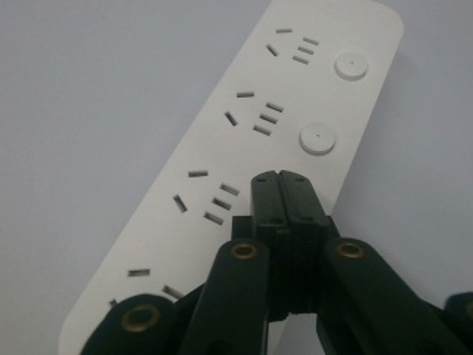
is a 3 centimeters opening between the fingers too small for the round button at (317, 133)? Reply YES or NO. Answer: NO
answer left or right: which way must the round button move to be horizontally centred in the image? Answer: left
